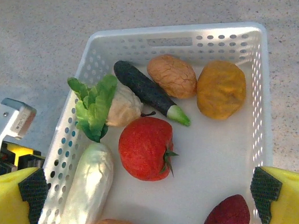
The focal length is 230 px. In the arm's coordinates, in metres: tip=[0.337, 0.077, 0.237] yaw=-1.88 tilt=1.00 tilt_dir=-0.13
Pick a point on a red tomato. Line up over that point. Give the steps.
Red tomato: at (144, 147)
Going straight down, the gripper lands at: (196, 208)
Error right in the picture ≈ -0.046 m
Error up in the picture ≈ 0.061 m
Picture right, in the arm's axes = (cos(yaw), sin(yaw)) = (cos(-1.88), sin(-1.88)) = (-0.304, -0.953)
Picture up, in the arm's axes = (-sin(yaw), cos(yaw)) = (0.953, -0.304)
Move = error right * picture right + error up * picture up = -0.046 * (-0.304, -0.953) + 0.061 * (0.953, -0.304) = (0.072, 0.025) m
Target = tip + move = (0.337, 0.077) + (0.072, 0.025) = (0.409, 0.102) m
Distance to move = sqrt(0.072^2 + 0.025^2) = 0.076 m
Lined up to begin with (within 0.02 m)? 0.076 >= 0.02, so no
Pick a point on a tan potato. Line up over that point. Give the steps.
Tan potato: at (172, 76)
Going straight down, the gripper lands at: (196, 208)
Error right in the picture ≈ -0.011 m
Error up in the picture ≈ 0.166 m
Picture right, in the arm's axes = (cos(yaw), sin(yaw)) = (cos(-1.88), sin(-1.88)) = (-0.304, -0.953)
Picture up, in the arm's axes = (-sin(yaw), cos(yaw)) = (0.953, -0.304)
Move = error right * picture right + error up * picture up = -0.011 * (-0.304, -0.953) + 0.166 * (0.953, -0.304) = (0.162, -0.040) m
Target = tip + move = (0.337, 0.077) + (0.162, -0.040) = (0.499, 0.037) m
Distance to move = sqrt(0.162^2 + (-0.040)^2) = 0.167 m
Lined up to begin with (within 0.02 m)? 0.167 >= 0.02, so no
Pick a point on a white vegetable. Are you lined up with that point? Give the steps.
White vegetable: at (90, 185)
Going straight down, the gripper lands at: (196, 208)
Error right in the picture ≈ -0.125 m
Error up in the picture ≈ 0.026 m
Picture right, in the arm's axes = (cos(yaw), sin(yaw)) = (cos(-1.88), sin(-1.88)) = (-0.304, -0.953)
Picture up, in the arm's axes = (-sin(yaw), cos(yaw)) = (0.953, -0.304)
Move = error right * picture right + error up * picture up = -0.125 * (-0.304, -0.953) + 0.026 * (0.953, -0.304) = (0.063, 0.111) m
Target = tip + move = (0.337, 0.077) + (0.063, 0.111) = (0.400, 0.188) m
Distance to move = sqrt(0.063^2 + 0.111^2) = 0.128 m
Lined up (within 0.02 m)? 0.128 >= 0.02, so no
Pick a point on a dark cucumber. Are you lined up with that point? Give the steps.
Dark cucumber: at (147, 91)
Going straight down, the gripper lands at: (196, 208)
Error right in the picture ≈ -0.052 m
Error up in the picture ≈ 0.159 m
Picture right, in the arm's axes = (cos(yaw), sin(yaw)) = (cos(-1.88), sin(-1.88)) = (-0.304, -0.953)
Picture up, in the arm's axes = (-sin(yaw), cos(yaw)) = (0.953, -0.304)
Move = error right * picture right + error up * picture up = -0.052 * (-0.304, -0.953) + 0.159 * (0.953, -0.304) = (0.167, 0.001) m
Target = tip + move = (0.337, 0.077) + (0.167, 0.001) = (0.504, 0.078) m
Distance to move = sqrt(0.167^2 + 0.001^2) = 0.167 m
Lined up (within 0.02 m)? 0.167 >= 0.02, so no
